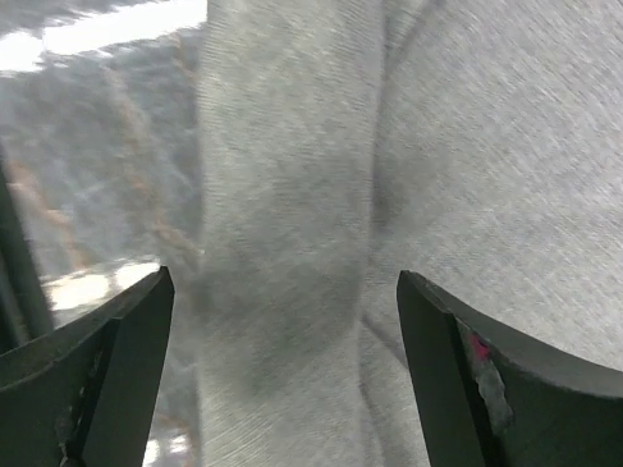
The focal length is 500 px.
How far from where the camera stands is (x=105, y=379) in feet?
0.311

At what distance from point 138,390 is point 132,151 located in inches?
3.27

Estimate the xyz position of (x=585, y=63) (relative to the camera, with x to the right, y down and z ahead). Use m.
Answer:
(0.094, -0.059, 0.172)

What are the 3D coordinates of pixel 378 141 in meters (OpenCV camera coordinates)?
(0.023, -0.032, 0.172)

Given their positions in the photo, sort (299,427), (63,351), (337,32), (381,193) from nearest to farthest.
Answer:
(63,351) → (337,32) → (299,427) → (381,193)

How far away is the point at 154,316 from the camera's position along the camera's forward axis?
0.128 m

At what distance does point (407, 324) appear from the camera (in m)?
0.142

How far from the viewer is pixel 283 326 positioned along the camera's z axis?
148 mm

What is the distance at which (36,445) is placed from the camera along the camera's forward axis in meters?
0.070

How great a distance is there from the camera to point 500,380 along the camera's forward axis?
3.19 inches

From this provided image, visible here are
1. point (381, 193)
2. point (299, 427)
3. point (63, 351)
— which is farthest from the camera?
point (381, 193)

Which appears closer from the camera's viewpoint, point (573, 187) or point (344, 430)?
point (344, 430)

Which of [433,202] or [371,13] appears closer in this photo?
[371,13]

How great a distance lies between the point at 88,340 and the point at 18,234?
0.099 metres

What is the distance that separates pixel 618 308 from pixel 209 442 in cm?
15.9

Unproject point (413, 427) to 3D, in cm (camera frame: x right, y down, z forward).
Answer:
(4.0, 7.6, 19.9)

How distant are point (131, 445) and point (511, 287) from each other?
0.141m

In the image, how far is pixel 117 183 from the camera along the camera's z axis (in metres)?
0.167

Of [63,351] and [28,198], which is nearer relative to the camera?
[63,351]

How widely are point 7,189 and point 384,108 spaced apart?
0.131 m

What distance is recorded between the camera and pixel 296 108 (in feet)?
0.447

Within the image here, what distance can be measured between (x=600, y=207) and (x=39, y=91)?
0.657 feet

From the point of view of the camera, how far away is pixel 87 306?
17.6cm
